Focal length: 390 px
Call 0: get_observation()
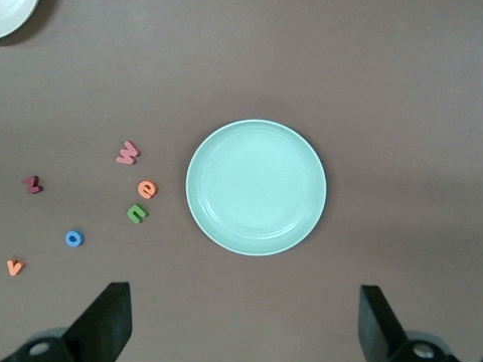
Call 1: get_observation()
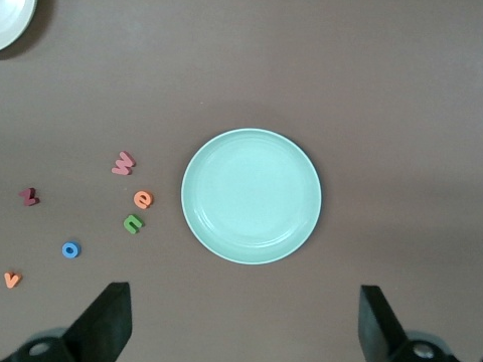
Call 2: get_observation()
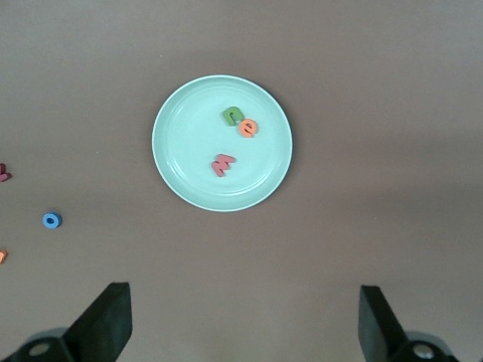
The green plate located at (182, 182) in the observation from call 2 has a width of 20 centimetres.
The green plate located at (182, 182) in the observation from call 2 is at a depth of 58 centimetres.
